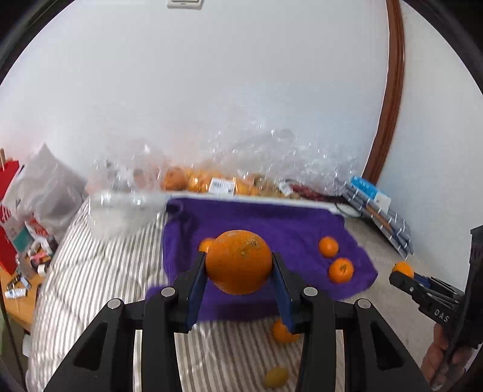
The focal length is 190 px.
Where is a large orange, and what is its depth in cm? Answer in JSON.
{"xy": [238, 257], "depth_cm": 9.9}
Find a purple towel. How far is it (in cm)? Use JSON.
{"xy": [292, 232], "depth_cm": 35.2}
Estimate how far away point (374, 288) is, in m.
0.257
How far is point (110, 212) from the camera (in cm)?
20.9
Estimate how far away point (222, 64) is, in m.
0.349
